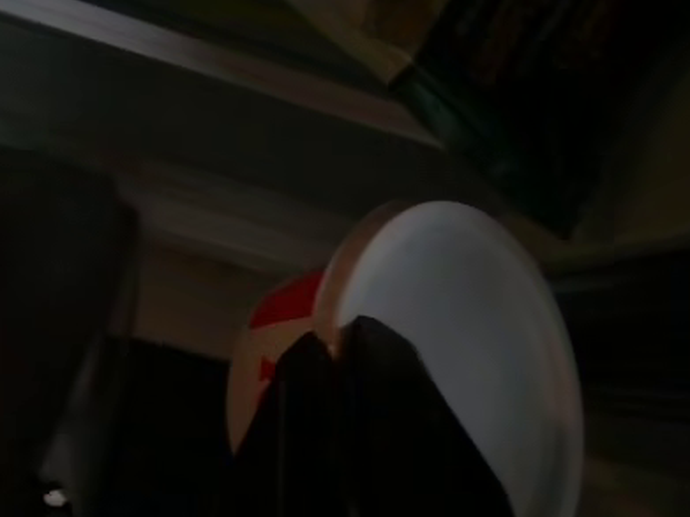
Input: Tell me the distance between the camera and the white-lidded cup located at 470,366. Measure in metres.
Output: About 0.143 meters
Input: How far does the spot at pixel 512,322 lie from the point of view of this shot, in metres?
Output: About 0.146 meters
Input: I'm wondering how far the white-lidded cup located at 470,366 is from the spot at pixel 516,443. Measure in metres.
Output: About 0.018 meters
